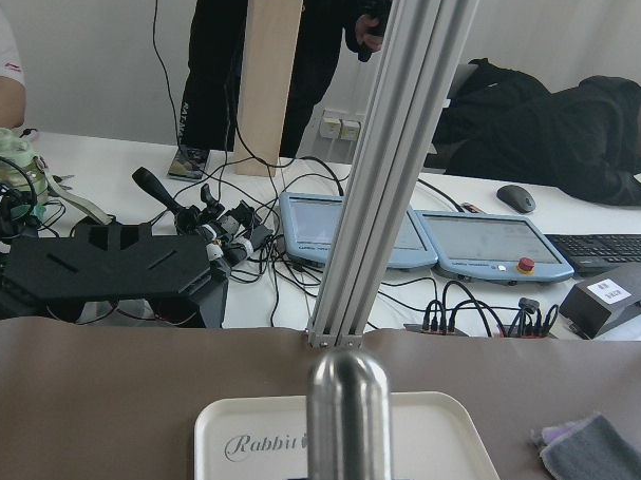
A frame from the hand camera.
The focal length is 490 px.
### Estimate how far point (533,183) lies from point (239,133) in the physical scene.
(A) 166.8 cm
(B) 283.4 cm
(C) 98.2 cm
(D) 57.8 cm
(C)

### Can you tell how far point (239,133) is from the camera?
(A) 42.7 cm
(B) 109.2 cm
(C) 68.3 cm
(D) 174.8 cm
(B)

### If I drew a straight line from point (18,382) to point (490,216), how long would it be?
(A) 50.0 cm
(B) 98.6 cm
(B)

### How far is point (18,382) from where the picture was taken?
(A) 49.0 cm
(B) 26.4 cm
(A)

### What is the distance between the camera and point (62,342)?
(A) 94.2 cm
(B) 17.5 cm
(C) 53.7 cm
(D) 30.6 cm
(C)

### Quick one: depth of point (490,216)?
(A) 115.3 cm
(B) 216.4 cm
(A)

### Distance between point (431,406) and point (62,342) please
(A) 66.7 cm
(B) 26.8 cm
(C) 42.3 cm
(C)

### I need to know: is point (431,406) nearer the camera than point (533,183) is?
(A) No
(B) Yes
(B)

